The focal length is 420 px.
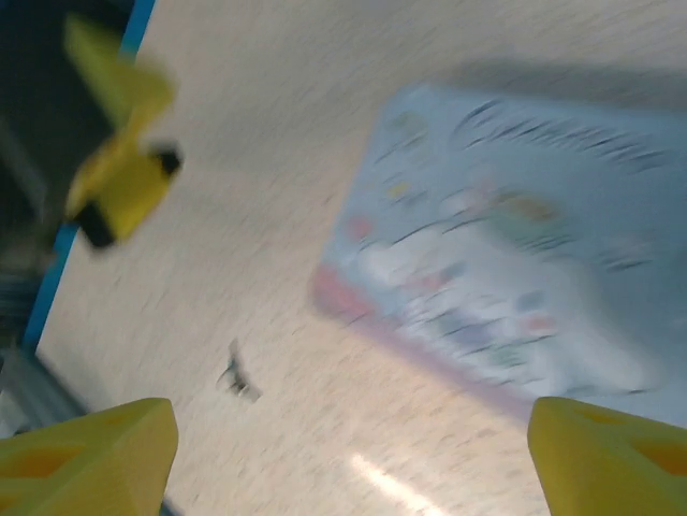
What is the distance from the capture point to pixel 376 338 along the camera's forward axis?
8.01 inches

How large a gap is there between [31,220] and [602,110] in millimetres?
211

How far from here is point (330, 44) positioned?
0.362m

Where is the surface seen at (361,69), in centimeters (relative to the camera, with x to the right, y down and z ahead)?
(1.3, -15.5, 33.8)

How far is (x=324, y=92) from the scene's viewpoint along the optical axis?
35.5 centimetres

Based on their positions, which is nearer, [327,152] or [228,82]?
[327,152]

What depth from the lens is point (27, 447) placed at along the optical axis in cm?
7.2

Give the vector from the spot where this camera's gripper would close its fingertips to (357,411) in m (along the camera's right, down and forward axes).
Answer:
(0.007, 0.066, 0.192)

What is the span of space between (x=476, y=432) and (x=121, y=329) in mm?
387

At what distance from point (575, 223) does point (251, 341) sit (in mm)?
263

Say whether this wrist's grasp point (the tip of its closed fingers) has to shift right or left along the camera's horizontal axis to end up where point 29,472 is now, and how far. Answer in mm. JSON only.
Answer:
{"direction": "left", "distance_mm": 56}

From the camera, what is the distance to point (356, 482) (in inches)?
10.86

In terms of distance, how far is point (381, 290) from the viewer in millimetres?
206

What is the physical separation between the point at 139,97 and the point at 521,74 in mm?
227

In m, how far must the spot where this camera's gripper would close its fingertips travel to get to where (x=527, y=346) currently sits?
0.102

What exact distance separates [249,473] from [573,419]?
1.006ft

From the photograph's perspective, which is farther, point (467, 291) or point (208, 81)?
point (208, 81)

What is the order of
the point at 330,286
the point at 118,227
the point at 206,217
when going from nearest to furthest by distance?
the point at 330,286
the point at 118,227
the point at 206,217

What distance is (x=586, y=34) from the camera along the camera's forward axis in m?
0.247

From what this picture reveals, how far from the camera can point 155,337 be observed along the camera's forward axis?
422 millimetres

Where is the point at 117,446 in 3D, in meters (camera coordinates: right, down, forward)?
(-0.040, 0.032, 0.073)

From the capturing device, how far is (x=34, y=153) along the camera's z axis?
0.129 m

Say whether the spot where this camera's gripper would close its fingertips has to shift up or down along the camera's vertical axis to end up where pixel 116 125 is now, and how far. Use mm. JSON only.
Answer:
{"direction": "up", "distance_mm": 80}

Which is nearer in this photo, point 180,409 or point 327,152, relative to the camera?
point 327,152

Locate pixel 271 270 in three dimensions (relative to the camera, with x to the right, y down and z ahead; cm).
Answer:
(-6.2, 0.7, 35.2)

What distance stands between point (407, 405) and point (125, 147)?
0.212 metres

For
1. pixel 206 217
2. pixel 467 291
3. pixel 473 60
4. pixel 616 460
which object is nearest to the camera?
pixel 616 460
